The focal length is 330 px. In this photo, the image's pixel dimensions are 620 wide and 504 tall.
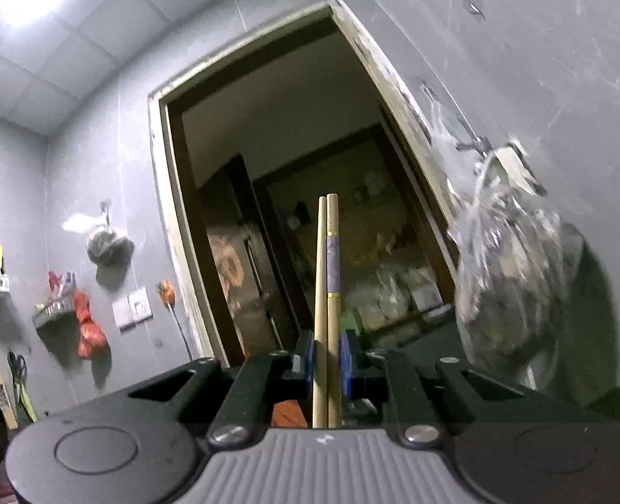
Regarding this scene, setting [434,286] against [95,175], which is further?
[434,286]

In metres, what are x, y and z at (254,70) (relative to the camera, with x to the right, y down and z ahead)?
(-0.214, -0.674, 1.074)

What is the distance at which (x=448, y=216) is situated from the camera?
2.362 feet

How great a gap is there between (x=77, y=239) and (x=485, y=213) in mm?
1320

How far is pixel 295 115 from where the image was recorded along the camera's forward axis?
1.829 metres

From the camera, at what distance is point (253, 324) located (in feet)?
5.413

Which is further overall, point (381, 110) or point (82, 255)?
point (381, 110)

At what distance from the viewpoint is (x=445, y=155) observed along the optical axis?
0.638m

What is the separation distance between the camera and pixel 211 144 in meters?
1.797

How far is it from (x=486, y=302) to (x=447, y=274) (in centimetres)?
149.1

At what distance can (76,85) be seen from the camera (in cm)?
108.6

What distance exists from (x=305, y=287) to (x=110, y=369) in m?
1.319

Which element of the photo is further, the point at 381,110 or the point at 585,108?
the point at 381,110

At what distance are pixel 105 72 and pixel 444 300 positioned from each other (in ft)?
6.989

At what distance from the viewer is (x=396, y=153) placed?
6.292 feet

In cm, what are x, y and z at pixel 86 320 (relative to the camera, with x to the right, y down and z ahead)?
(-78.9, 23.2, 94.3)

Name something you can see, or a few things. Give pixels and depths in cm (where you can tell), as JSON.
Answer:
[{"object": "clear plastic bag", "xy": [512, 271]}, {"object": "doorway", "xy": [287, 199], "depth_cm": 221.8}]

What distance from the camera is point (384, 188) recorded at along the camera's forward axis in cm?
199.2
